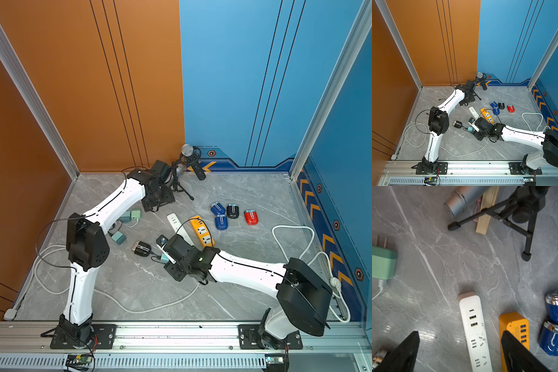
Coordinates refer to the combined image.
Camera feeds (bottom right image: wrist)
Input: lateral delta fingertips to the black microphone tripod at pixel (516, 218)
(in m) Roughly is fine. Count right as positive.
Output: +0.07
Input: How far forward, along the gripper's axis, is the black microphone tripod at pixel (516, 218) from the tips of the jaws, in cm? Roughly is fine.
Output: 9
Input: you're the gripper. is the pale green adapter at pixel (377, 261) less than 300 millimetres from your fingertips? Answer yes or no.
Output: yes
